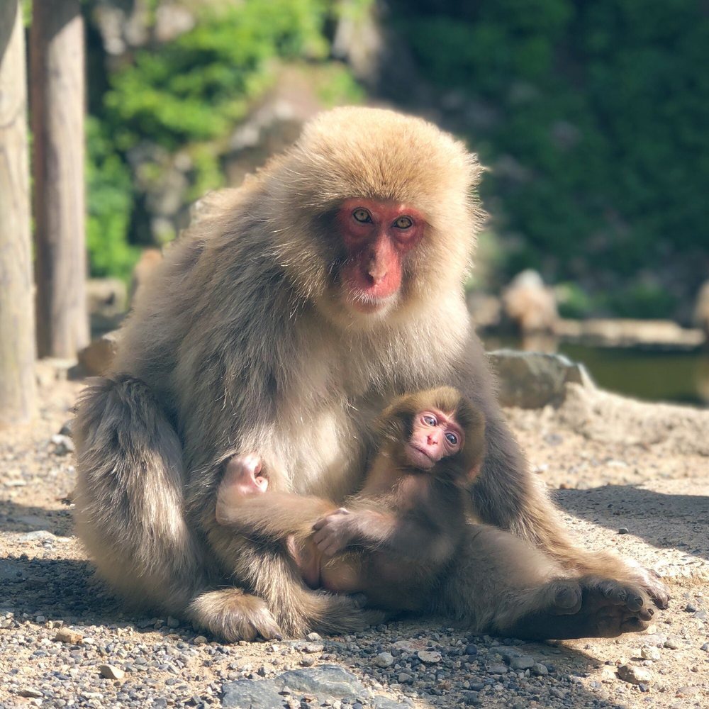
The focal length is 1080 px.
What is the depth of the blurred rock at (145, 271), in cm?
742.2
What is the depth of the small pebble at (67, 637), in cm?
338.5
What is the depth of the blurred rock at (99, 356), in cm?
689.5
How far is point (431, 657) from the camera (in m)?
3.283
